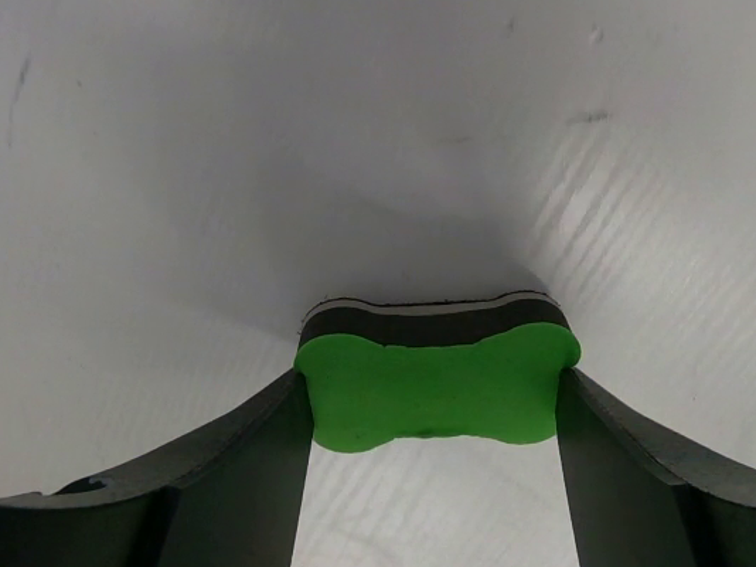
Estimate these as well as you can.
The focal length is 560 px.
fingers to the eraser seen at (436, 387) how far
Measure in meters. 0.008 m
